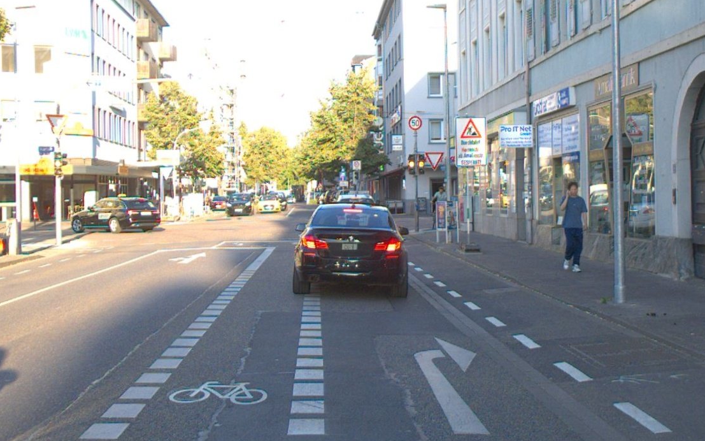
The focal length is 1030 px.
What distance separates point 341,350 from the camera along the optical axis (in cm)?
1081

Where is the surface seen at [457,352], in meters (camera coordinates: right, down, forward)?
(1.09, 1.31, 10.72)

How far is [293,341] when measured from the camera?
1159 cm

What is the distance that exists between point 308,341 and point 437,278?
965 cm

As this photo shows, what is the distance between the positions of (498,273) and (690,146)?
15.5ft

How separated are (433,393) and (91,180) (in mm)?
57323

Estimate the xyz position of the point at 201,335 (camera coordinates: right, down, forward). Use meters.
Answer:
(-1.75, 1.27, 12.01)

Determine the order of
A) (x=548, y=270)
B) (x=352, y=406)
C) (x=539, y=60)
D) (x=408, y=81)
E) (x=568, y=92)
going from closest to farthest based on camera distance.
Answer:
(x=352, y=406)
(x=548, y=270)
(x=568, y=92)
(x=539, y=60)
(x=408, y=81)

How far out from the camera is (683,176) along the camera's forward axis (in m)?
17.7

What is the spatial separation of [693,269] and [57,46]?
4879 cm

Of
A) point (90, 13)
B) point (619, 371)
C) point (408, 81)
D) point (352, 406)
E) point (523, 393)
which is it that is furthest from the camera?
point (408, 81)

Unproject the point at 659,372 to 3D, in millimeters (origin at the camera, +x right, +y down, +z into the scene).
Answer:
(2662, 1253, 8900)

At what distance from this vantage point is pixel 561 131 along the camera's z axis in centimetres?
2594

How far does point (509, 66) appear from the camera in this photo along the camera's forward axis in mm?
32382

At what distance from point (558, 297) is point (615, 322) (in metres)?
3.31

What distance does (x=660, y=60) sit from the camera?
720 inches

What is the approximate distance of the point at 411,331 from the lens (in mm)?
12450

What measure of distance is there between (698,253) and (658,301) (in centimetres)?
400

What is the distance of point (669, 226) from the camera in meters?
18.2

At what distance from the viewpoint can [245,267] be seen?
24275 mm

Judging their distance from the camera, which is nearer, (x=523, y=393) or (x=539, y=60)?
(x=523, y=393)

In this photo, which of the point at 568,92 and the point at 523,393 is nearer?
the point at 523,393

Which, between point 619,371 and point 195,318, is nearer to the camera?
point 619,371
